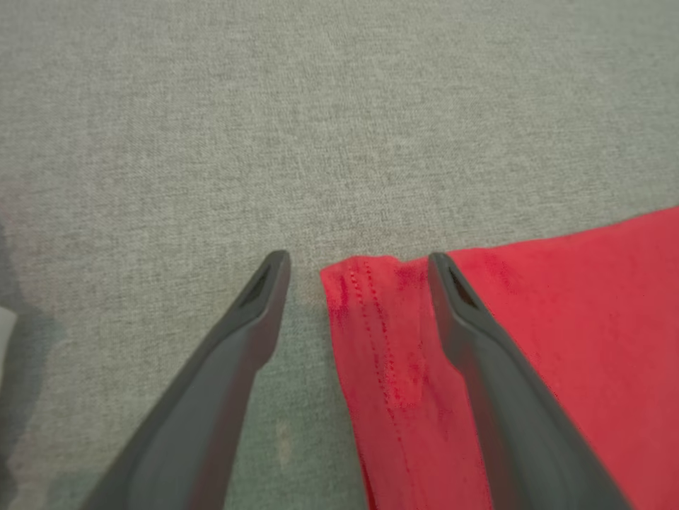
Let me know the depth of the spot at pixel (x=426, y=408). Tell me briefly.
Answer: About 11.3 centimetres.
The spot at pixel (x=546, y=442) and the spot at pixel (x=85, y=388): which of them is farther from the lens? Answer in a sentence.
Answer: That's the spot at pixel (x=85, y=388).
closer to camera: the spot at pixel (x=120, y=190) or the spot at pixel (x=620, y=157)? Answer in a sentence.
Answer: The spot at pixel (x=120, y=190) is closer to the camera.
If you measured from the camera, how much farther would the spot at pixel (x=541, y=91) be than the spot at pixel (x=172, y=268)? Tell me briefly.
Answer: About 4.3 centimetres.
How far are the spot at pixel (x=546, y=442) and the spot at pixel (x=172, y=268) from each other? Answer in a sentence.
Answer: It comes to 11.5 centimetres.
